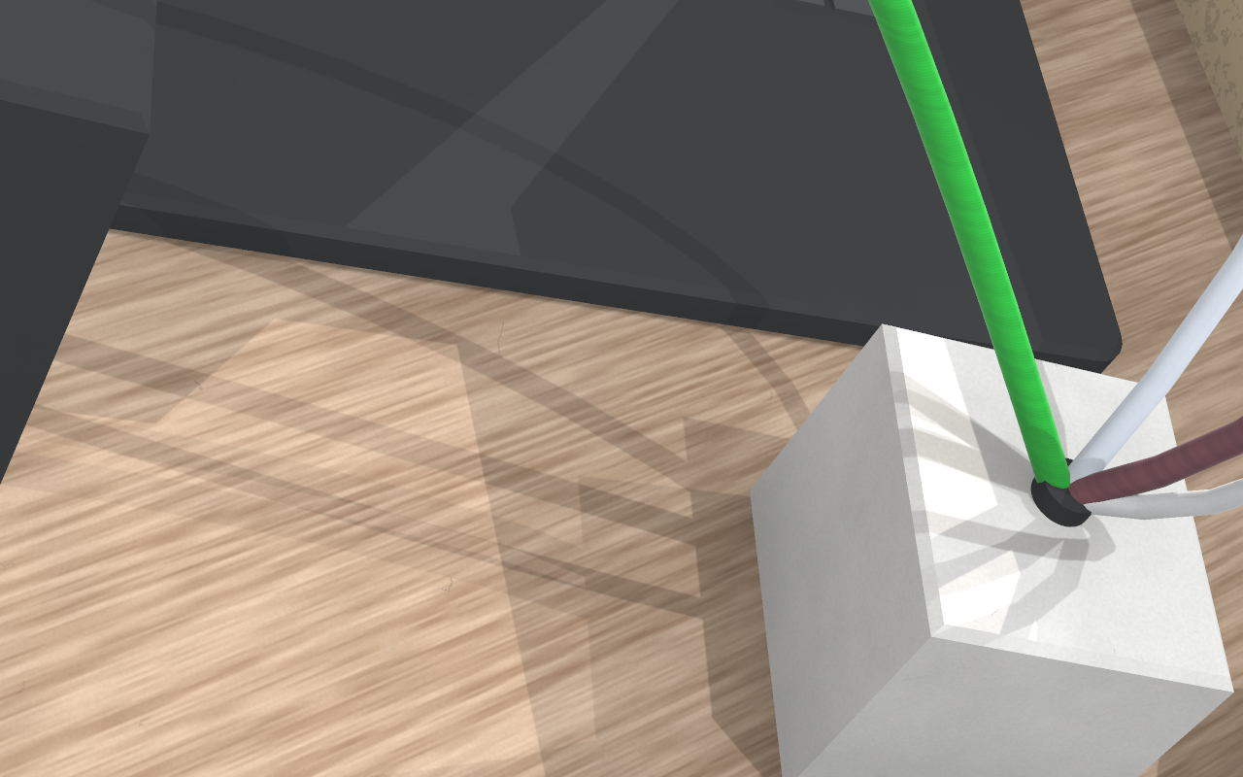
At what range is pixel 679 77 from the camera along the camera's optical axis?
0.65 meters

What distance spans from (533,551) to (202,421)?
0.07m

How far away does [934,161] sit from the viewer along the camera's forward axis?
478 mm

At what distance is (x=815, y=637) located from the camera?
1.795 feet

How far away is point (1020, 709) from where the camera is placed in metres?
0.53

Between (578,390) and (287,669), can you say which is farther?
(578,390)

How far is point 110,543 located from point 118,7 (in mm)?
150

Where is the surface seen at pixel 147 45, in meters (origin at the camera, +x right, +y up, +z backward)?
(-0.070, 0.051, -0.397)

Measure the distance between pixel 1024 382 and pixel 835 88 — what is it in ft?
0.56

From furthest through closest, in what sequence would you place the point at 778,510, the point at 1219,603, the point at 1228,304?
the point at 1219,603
the point at 778,510
the point at 1228,304

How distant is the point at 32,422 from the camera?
0.53 m

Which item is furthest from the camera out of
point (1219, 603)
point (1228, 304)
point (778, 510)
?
point (1219, 603)

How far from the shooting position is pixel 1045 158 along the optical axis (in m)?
0.69

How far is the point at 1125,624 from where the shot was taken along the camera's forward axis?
1.713 feet

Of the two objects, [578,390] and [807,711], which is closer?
[807,711]

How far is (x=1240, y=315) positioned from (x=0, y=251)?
15.33 inches

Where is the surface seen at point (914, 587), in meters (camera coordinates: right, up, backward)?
(0.056, -0.038, -0.512)

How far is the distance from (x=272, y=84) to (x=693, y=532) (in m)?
0.14

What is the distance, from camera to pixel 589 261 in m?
0.60

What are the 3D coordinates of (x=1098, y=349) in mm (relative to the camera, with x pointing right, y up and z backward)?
(115, 10, -651)

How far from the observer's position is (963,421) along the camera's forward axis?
21.14 inches

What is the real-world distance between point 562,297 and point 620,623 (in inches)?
3.26

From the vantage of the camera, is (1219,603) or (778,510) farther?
(1219,603)
